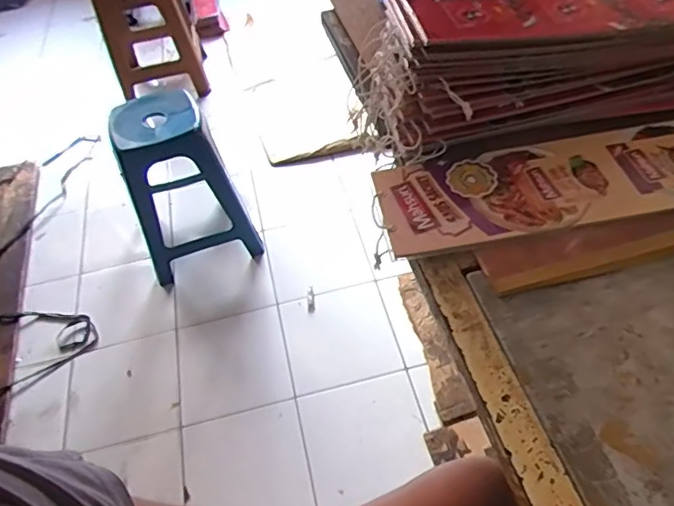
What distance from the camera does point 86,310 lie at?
1.732 meters

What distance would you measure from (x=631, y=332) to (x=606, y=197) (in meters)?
0.150

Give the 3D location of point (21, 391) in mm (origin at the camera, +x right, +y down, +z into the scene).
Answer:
(-893, 391, 1516)

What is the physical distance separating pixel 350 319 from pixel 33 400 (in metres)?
0.920

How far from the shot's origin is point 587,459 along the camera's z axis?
0.398 m

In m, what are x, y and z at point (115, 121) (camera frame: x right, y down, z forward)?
(-0.599, -0.356, 1.448)

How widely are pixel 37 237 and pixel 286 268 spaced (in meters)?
0.898

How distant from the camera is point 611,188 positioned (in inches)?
21.54

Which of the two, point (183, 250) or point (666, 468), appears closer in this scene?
point (666, 468)

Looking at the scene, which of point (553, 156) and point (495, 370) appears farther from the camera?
point (553, 156)

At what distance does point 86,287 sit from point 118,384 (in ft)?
1.444

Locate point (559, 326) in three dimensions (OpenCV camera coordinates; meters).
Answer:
(0.194, 0.064, 0.467)

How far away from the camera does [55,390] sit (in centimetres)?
152.1

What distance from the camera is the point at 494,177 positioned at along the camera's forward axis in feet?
1.885

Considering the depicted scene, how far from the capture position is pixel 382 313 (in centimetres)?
157.4

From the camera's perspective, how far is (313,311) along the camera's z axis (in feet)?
5.279

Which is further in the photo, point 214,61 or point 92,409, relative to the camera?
point 214,61

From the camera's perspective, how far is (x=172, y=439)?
55.47 inches

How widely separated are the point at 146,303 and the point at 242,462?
643 mm

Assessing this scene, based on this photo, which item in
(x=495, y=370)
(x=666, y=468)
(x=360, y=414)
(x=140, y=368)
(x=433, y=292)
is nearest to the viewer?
(x=666, y=468)

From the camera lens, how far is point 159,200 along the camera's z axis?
1874 millimetres

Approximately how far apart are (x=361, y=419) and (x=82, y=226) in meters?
1.342

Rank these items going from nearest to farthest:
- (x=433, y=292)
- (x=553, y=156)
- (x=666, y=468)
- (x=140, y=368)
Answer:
1. (x=666, y=468)
2. (x=433, y=292)
3. (x=553, y=156)
4. (x=140, y=368)
